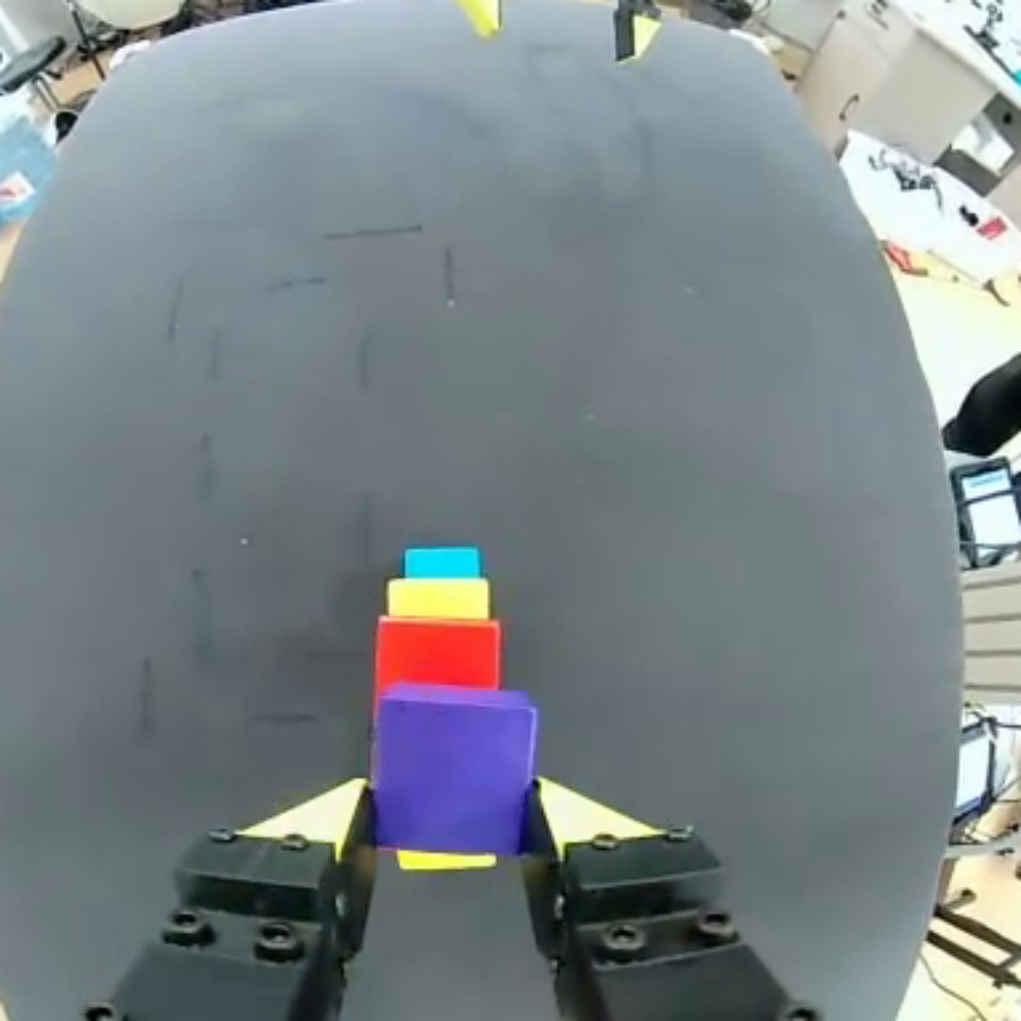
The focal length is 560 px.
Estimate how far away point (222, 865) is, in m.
0.077
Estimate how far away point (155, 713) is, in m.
0.253
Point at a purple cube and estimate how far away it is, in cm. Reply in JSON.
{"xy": [451, 761], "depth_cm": 10.8}
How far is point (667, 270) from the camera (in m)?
0.281
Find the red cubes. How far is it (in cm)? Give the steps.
Location: (441, 649)
Edge pixels: (377, 662), (499, 662)
Size in the image = 499 − 377 = 122 px
Actual size ≈ 3.0 cm
Depth = focal length × actual size / size in the image = 560 × 3.0 / 122 = 13.8 cm
